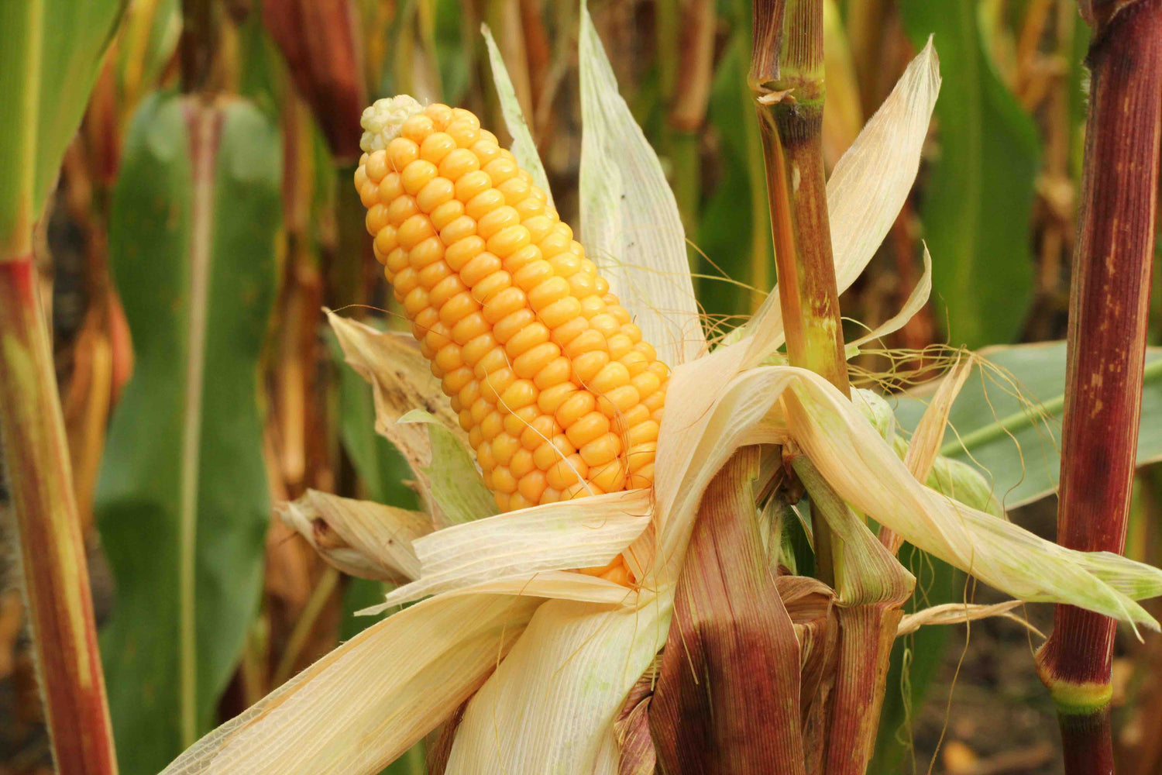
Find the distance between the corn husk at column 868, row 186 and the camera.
14.2 in

